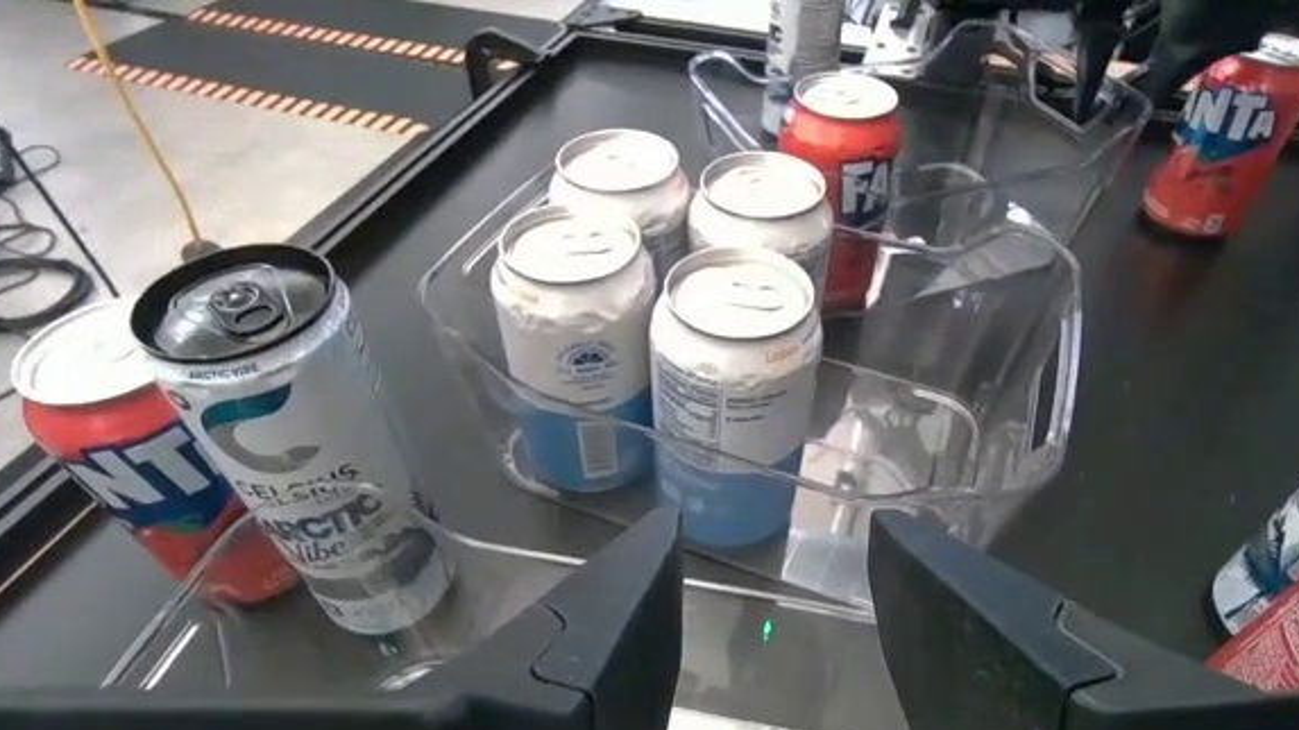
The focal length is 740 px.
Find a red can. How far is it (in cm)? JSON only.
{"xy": [1250, 98], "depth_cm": 46.2}
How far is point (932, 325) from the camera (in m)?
0.40
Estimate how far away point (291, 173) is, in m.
2.15
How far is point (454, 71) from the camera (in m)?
2.65
